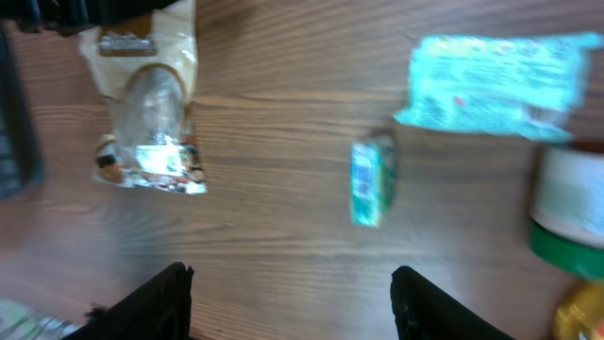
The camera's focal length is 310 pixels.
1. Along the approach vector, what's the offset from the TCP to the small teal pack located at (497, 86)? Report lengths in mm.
About 166 mm.
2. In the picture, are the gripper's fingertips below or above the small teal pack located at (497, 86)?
Below.
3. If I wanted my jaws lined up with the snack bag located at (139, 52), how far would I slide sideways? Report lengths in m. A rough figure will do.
0.19 m to the left.
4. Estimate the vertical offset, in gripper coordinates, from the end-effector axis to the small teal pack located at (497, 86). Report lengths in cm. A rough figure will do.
3 cm up.
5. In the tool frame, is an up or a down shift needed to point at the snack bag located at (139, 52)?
Up.
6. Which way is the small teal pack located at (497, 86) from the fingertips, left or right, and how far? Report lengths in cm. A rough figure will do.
15 cm to the right.
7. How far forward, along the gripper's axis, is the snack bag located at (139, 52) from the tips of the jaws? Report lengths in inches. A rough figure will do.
About 12 in.
